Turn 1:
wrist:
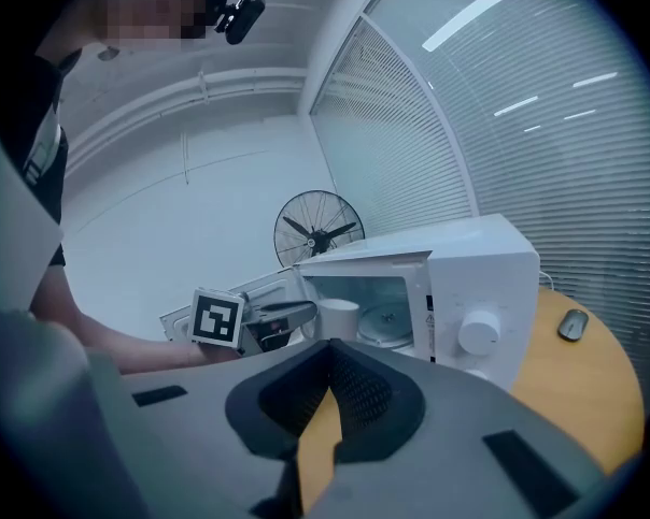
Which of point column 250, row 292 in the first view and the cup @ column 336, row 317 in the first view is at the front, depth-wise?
The cup @ column 336, row 317 in the first view.

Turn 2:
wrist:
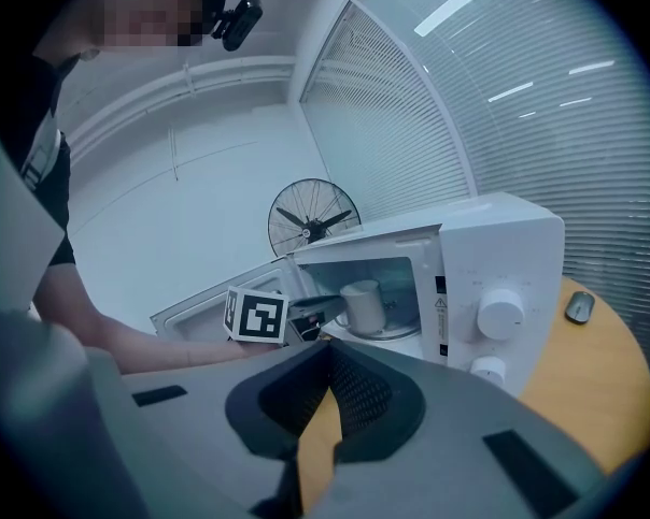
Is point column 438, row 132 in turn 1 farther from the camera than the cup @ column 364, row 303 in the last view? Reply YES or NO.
YES.

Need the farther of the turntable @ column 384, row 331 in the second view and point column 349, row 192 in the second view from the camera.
Point column 349, row 192 in the second view.

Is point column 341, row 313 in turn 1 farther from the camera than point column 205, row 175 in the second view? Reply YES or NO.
NO.

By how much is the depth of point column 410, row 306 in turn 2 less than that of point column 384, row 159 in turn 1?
0.507 meters.

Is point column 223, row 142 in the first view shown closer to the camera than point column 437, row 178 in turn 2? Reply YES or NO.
NO.

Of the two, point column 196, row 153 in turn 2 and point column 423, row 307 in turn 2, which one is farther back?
Point column 196, row 153 in turn 2.

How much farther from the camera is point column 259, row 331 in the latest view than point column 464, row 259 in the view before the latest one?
0.077 meters.

